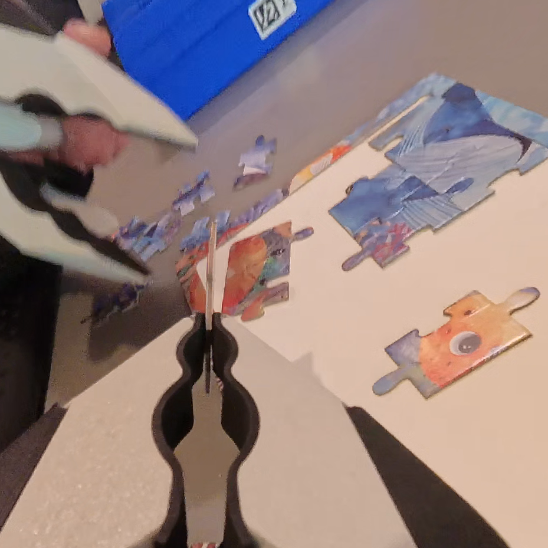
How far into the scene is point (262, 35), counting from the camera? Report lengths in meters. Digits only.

0.523

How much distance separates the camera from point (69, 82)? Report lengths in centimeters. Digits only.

18.9

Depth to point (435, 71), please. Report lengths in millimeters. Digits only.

364

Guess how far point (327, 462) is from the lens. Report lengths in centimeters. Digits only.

8.0

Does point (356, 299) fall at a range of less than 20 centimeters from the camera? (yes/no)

no

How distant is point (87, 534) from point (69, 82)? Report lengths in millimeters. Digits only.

177

